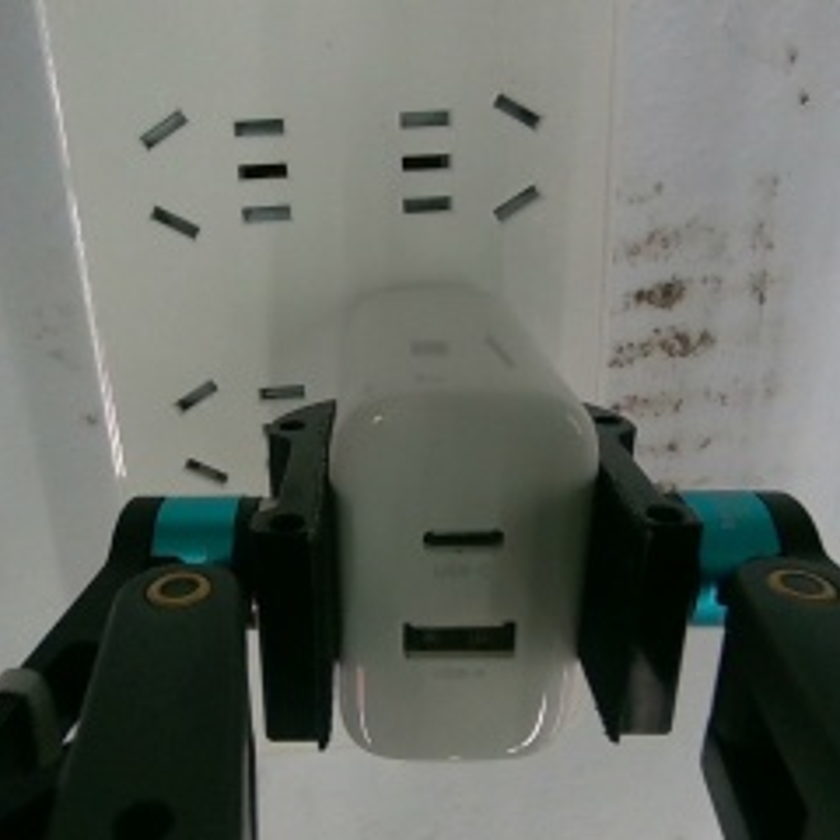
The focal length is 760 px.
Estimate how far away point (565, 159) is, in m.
0.119
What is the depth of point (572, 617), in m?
0.088
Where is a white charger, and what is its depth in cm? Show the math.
Pixel: (463, 432)
Edges: (341, 523), (589, 523)
Apparent span = 589 - 341 = 248 px
True span ~ 2.7 cm
Depth = focal length * true span / apparent span = 760 * 2.7 / 248 = 8.3 cm
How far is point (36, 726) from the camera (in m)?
0.065
